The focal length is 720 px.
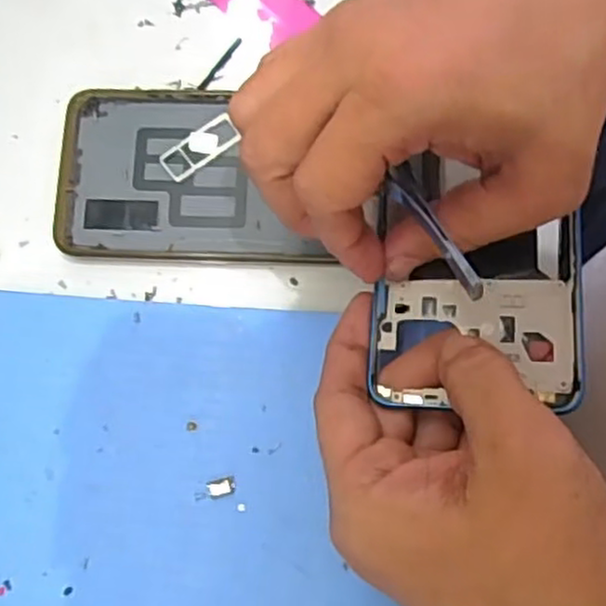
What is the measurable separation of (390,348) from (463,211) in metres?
0.058

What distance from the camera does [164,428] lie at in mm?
298

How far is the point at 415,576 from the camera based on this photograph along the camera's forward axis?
0.685ft

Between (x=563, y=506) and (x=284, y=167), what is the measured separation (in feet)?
0.449

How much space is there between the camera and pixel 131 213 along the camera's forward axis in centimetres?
32.3

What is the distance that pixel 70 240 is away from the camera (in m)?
0.321

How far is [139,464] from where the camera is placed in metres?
0.295

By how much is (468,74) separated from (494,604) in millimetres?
150

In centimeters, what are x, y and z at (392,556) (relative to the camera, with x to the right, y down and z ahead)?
(2.7, 7.5, 21.1)

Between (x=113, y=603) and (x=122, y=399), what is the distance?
3.14 inches

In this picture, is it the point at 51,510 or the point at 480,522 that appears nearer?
the point at 480,522

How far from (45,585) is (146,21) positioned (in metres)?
0.254

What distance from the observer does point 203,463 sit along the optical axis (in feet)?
0.962

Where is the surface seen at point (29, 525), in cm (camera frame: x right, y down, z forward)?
(-11.0, 8.9, 29.3)

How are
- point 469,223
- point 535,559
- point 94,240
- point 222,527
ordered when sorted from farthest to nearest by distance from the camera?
1. point 94,240
2. point 222,527
3. point 469,223
4. point 535,559

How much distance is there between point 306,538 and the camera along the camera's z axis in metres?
0.285

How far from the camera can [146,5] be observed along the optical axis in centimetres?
34.8

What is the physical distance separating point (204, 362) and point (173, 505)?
0.058 meters

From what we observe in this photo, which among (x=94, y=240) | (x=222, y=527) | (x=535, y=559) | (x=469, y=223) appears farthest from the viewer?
(x=94, y=240)

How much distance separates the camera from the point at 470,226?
0.244 m

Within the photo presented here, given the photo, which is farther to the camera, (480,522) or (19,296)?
(19,296)

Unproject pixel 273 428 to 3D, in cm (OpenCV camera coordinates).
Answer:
(-1.2, 5.1, 29.4)
